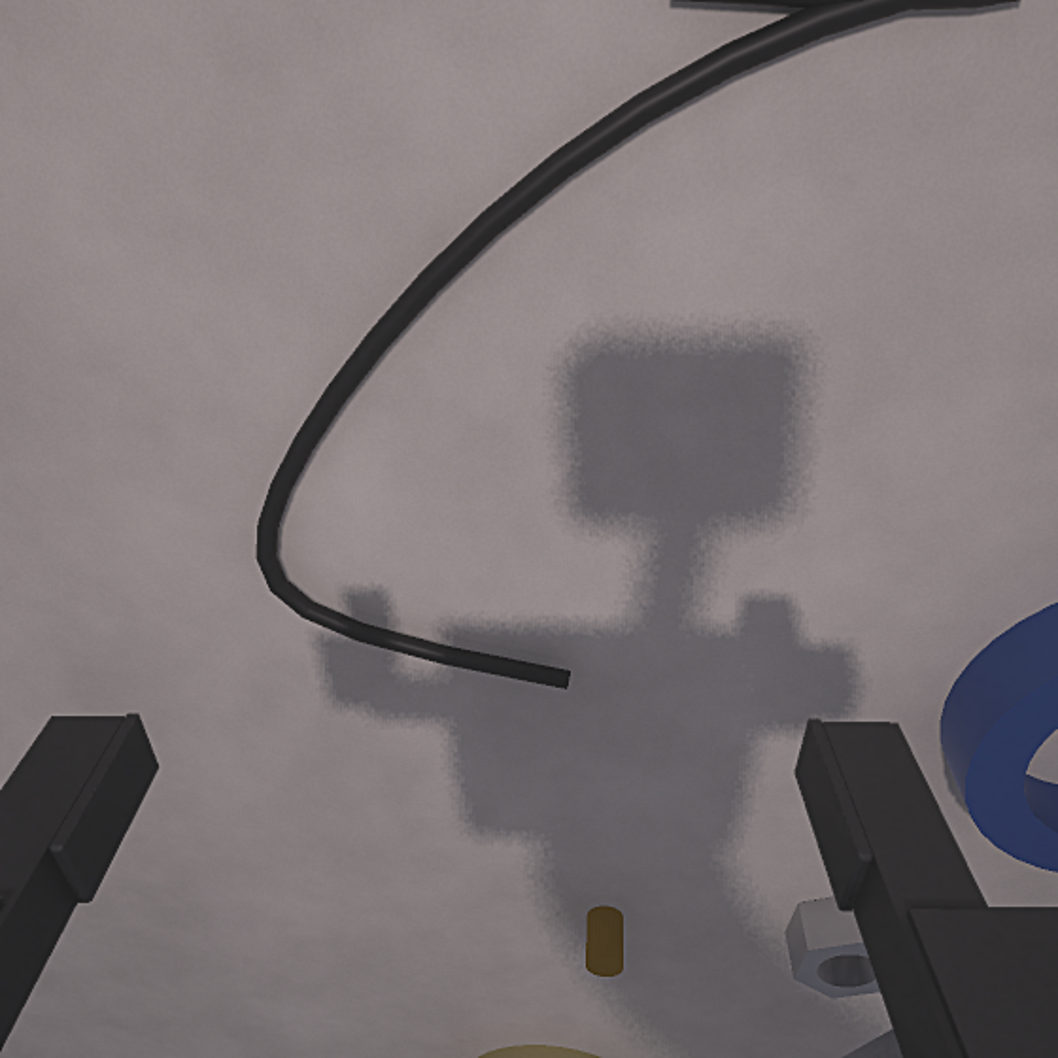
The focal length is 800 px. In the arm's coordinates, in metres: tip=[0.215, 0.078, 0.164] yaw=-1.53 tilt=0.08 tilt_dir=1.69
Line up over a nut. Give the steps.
Nut: at (824, 939)
Spot straight below the gripper: (540, 396)
Error right in the image ≈ 0.116 m
Error up in the image ≈ -0.221 m
Image right, in the arm's axes = (cos(yaw), sin(yaw)) = (cos(-1.53), sin(-1.53)) = (0.041, -0.999)
Image up, in the arm's axes = (-sin(yaw), cos(yaw)) = (0.999, 0.041)
Move = error right × image right + error up × image up = 0.116 × (0.041, -0.999) + (-0.221) × (0.999, 0.041) = (-0.216, -0.125) m
New position = tip + move = (0.215, 0.078) + (-0.216, -0.125) = (-0.001, -0.047) m
Length of the move = √((-0.216)² + (-0.125)²) = 0.250 m
Already lined up (within 0.02 m)? 0.250 ≥ 0.02, so no
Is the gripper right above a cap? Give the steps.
Cap: at (605, 941)
Spot straight below the gripper: (540, 396)
Error right in the image ≈ 0.030 m
Error up in the image ≈ -0.239 m
Image right, in the arm's axes = (cos(yaw), sin(yaw)) = (cos(-1.53), sin(-1.53)) = (0.041, -0.999)
Image up, in the arm's axes = (-sin(yaw), cos(yaw)) = (0.999, 0.041)
Move = error right × image right + error up × image up = 0.030 × (0.041, -0.999) + (-0.239) × (0.999, 0.041) = (-0.238, -0.040) m
New position = tip + move = (0.215, 0.078) + (-0.238, -0.040) = (-0.023, 0.038) m
Length of the move = √((-0.238)² + (-0.040)²) = 0.241 m
Lined up (within 0.02 m)? 0.241 ≥ 0.02, so no
